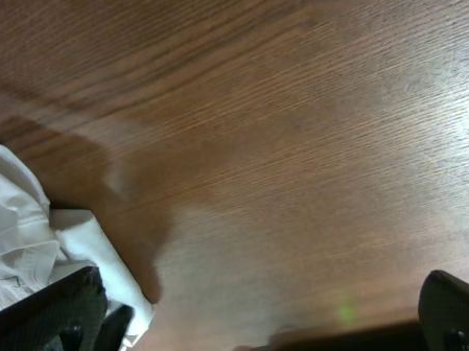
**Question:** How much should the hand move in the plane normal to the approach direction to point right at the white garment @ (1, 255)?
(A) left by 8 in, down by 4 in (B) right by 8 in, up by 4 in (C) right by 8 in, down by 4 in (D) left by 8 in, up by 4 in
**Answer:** A

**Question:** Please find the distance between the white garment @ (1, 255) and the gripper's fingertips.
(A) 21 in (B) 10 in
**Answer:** B

